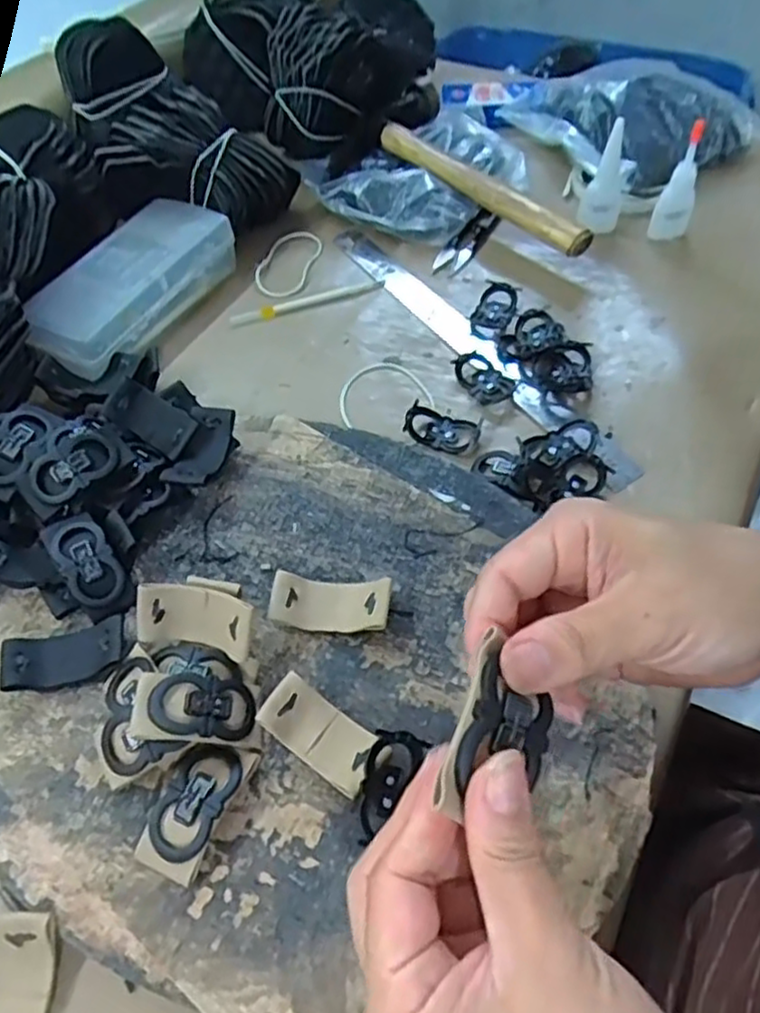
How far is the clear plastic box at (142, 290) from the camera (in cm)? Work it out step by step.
Opposite edges: (49, 355), (224, 215)
Physical size ≈ 15.9 cm
Apparent size = √((224 - 49)² + (355 - 215)²) = 224 px
Focal length ≈ 700 px
Distance from the camera = focal length × physical size / apparent size = 700 × 15.9 / 224 = 49.7 cm
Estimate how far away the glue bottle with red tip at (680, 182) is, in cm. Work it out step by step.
Opposite edges: (702, 118), (662, 241)
Physical size ≈ 9.8 cm
Apparent size = √((702 - 662)² + (241 - 118)²) = 129 px
Distance from the camera = focal length × physical size / apparent size = 700 × 9.8 / 129 = 53.2 cm
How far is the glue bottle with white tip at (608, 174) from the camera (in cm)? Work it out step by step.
Opposite edges: (622, 116), (592, 234)
Physical size ≈ 9.3 cm
Apparent size = √((622 - 592)² + (234 - 116)²) = 122 px
Distance from the camera = focal length × physical size / apparent size = 700 × 9.3 / 122 = 53.4 cm
